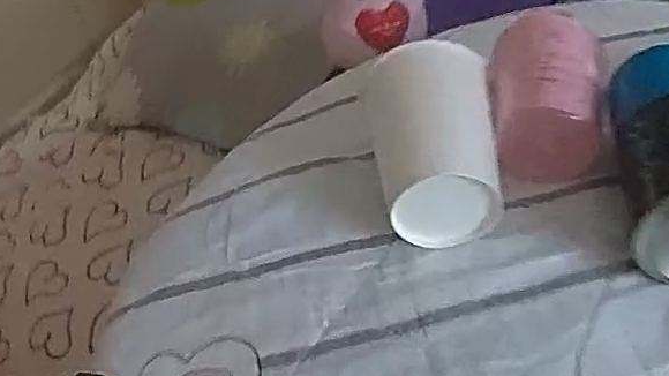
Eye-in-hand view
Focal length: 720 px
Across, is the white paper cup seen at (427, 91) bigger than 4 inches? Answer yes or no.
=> No.
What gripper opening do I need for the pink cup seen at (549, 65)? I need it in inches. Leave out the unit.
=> 2
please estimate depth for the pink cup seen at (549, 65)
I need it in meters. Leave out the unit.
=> 0.36
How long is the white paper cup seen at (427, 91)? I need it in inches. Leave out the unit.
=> 4
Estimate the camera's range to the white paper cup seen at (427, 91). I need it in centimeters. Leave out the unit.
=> 35
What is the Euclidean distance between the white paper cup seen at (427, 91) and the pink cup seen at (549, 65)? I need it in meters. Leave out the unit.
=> 0.06
